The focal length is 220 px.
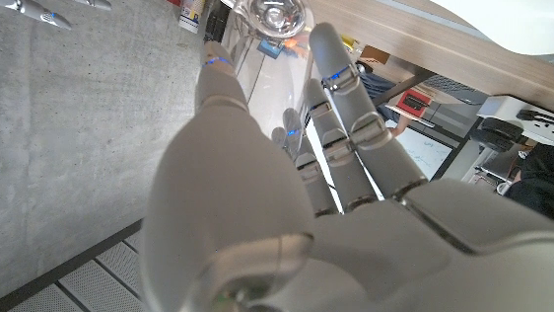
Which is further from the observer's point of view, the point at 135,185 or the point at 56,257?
the point at 135,185

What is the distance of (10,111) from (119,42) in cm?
48.1

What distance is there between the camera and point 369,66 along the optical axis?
3.649 feet

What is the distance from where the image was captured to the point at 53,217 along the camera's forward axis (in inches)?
41.56

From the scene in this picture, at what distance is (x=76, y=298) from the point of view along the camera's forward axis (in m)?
1.108

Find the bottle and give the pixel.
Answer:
(267, 18)

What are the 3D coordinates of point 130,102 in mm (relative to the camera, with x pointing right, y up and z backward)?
(-820, 275, -1181)

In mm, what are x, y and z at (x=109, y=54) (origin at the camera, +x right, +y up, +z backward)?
(-780, 432, -983)

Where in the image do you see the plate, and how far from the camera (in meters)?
[487, 1], 0.229 meters

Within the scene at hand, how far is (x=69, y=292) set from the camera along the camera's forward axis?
1.114 m

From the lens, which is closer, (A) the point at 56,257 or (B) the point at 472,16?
(B) the point at 472,16

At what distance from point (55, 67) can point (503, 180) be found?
2712mm

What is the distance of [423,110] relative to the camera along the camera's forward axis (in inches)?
43.09

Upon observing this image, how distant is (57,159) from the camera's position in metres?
0.963

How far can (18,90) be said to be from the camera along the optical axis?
0.751 metres

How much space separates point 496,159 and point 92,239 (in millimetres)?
2928

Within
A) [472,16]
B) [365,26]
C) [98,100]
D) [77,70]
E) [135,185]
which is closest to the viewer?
[472,16]

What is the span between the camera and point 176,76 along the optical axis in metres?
1.403

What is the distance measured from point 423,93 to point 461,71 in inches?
25.87
